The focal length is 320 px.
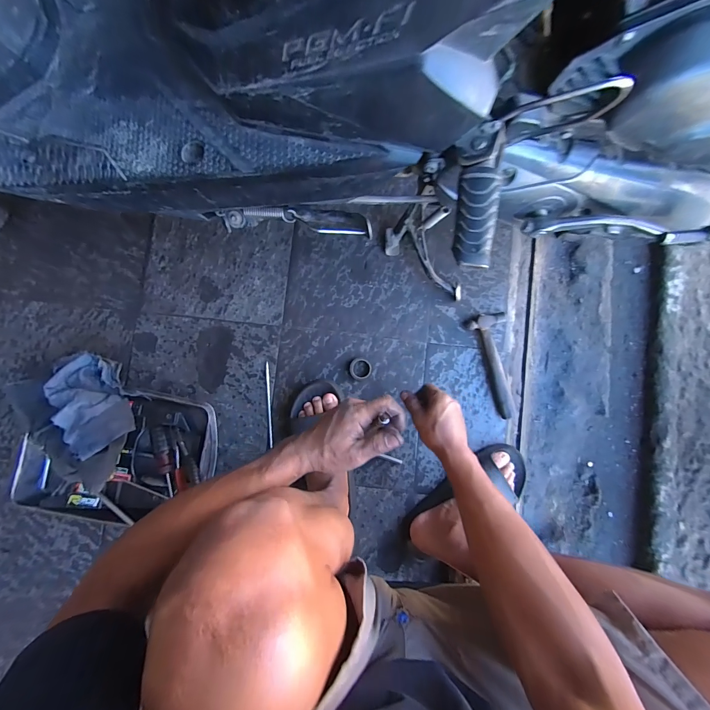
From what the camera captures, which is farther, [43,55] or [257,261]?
[257,261]

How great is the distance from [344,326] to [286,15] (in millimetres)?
473

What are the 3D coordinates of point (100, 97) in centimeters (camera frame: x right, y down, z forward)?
(-28.8, -29.2, 36.1)

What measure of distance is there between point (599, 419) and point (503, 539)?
0.508 m

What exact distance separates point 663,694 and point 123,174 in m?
0.716

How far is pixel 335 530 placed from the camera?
0.300 meters

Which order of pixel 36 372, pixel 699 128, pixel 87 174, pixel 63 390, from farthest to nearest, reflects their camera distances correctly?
pixel 36 372 → pixel 63 390 → pixel 87 174 → pixel 699 128

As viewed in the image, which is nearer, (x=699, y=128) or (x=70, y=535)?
(x=699, y=128)

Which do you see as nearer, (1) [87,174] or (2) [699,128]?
(2) [699,128]

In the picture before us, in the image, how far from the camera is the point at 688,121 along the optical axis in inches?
10.19

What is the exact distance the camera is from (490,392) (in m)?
0.639

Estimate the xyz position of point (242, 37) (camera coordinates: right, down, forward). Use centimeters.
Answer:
(-8.4, -23.6, 23.7)

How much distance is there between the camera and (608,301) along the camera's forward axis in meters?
0.697

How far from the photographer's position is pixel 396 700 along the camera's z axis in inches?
10.65

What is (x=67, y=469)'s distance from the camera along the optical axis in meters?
0.557

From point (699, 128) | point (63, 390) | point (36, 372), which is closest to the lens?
point (699, 128)

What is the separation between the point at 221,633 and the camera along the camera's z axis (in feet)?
0.538

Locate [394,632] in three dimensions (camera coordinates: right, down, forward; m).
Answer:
(0.048, 0.331, 0.379)

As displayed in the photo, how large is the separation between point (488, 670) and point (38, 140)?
31.11 inches

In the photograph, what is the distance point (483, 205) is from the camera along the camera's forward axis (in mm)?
251

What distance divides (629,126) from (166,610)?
0.489 metres

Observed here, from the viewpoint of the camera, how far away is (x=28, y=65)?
1.173ft

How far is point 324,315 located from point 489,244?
43.5 centimetres
